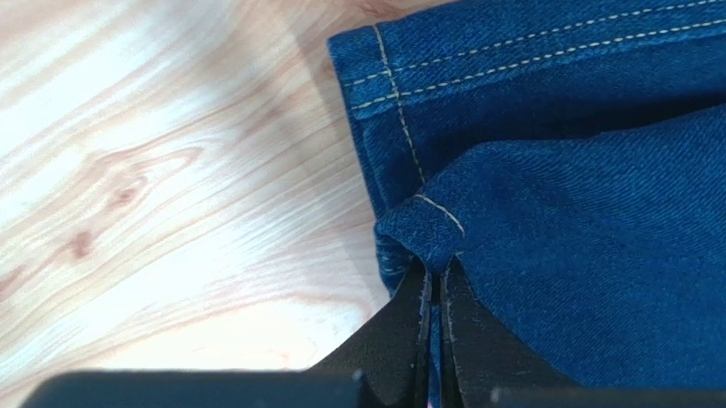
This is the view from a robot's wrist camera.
Less than 11cm from the camera: is that where the spot at pixel (521, 280) is?

No.

Less than 7cm from the camera: is that where the navy skirt near (717, 204) is?

No.

Less than 50cm from the camera: is that where the spot at pixel (206, 295) is?

Yes.

Less than 40cm from the camera: is that where the spot at pixel (512, 121) is?

Yes.

Less than 40cm from the camera: is that where the spot at pixel (577, 241) is?

Yes.

